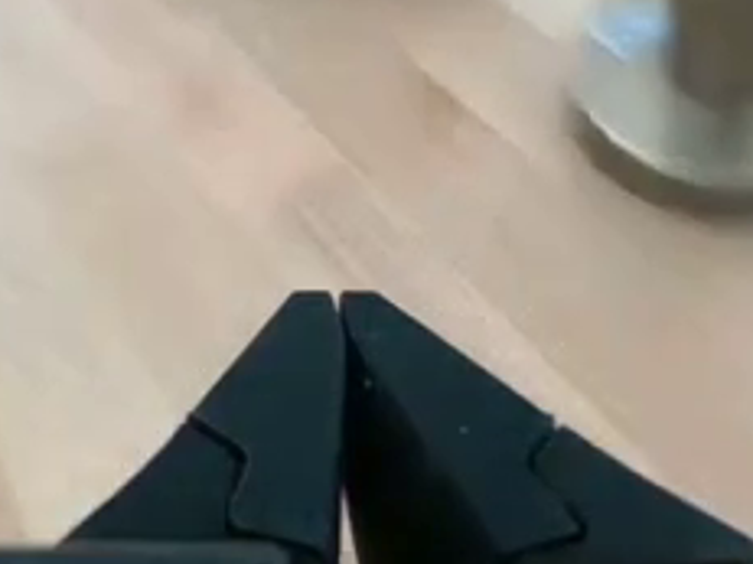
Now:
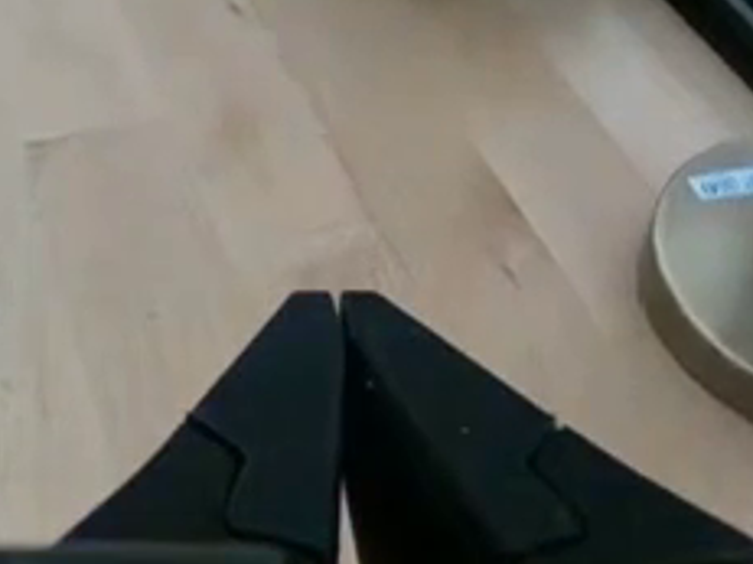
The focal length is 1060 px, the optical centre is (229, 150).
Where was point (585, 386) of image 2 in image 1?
[547, 226]
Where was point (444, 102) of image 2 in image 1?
[377, 33]
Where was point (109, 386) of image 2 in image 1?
[139, 329]
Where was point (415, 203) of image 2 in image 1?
[369, 120]
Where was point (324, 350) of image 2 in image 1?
on the gripper
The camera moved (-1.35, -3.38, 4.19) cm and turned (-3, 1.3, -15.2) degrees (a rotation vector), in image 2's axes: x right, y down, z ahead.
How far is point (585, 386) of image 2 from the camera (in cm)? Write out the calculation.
Match in image 1: (547, 226)
Lens distortion: small
Without the rotation = (547, 226) rotated by (3, -1.3, 15.2) degrees = (497, 247)
Parallax in y = 247 - 386 = -139 px
Pixels from centre = 247 - 150 = 97 px
Depth = (focal length * move down - pixels from centre * move ahead) / parallax = (1060 * (-3.38) - 97 * 4.19) / (-139) = (-3582.8 - 406.43) / (-139) = -3989.23 / (-139) = 28.7 cm
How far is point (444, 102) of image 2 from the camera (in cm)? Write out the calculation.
Match in image 1: (377, 33)
Lens distortion: small
Without the rotation = (377, 33) rotated by (3, -1.3, 15.2) degrees = (387, 18)
Parallax in y = 18 - 102 = -84 px
Pixels from centre = 18 - 150 = -132 px
Depth = (focal length * move down - pixels from centre * move ahead) / parallax = (1060 * (-3.38) - (-132) * 4.19) / (-84) = (-3582.8 - (-553.08)) / (-84) = -3029.72 / (-84) = 36.1 cm
